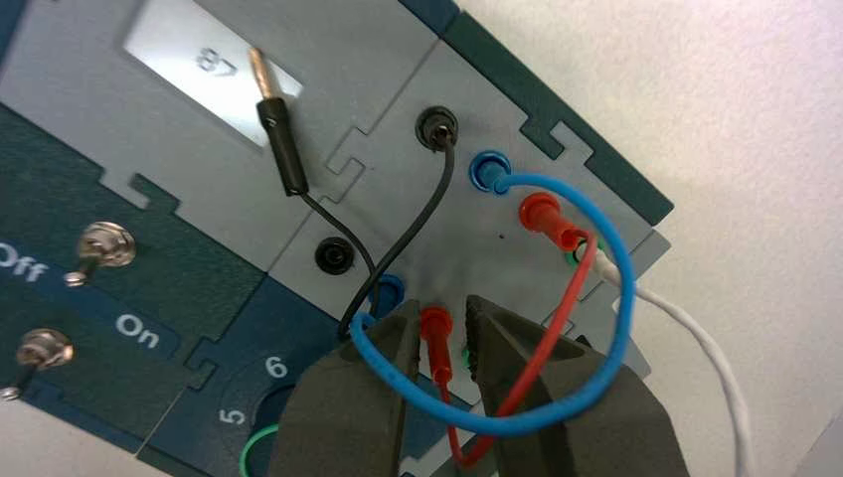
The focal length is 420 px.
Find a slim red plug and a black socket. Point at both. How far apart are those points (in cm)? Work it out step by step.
Slim red plug: pixel (437, 323), depth: about 15.6 cm
Black socket: pixel (335, 250), depth: about 15.0 cm
Gap across the image: about 4.5 cm
Depth gap = 15.6 - 15.0 = 0.6 cm
Straight-line distance = sqrt(gap across the image^2 + depth gap^2) = sqrt(4.5^2 + 0.6^2) = 4.5 cm
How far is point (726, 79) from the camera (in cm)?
21.8
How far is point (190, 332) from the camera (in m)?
0.161
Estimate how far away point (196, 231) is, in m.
0.147
